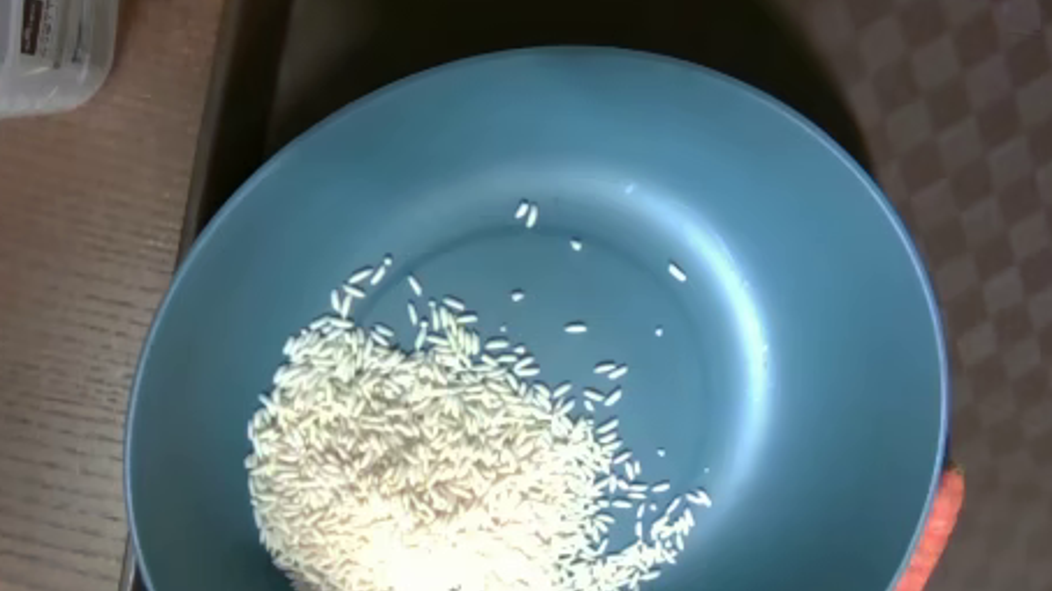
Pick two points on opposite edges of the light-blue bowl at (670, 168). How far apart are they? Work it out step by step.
Actual size ≈ 19.7 cm
Edge pixels: (130, 419), (944, 419)
Apparent size = 944 - 130 = 814 px
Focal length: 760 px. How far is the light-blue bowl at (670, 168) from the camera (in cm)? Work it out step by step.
Distance = focal length × actual size / apparent size = 760 × 19.7 / 814 = 18.4 cm
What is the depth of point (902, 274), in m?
0.176
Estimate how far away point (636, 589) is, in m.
0.246
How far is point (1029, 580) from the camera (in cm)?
27.1
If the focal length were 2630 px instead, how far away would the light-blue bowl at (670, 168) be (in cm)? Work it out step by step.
Distance = focal length × actual size / apparent size = 2630 × 19.7 / 814 = 63.6 cm
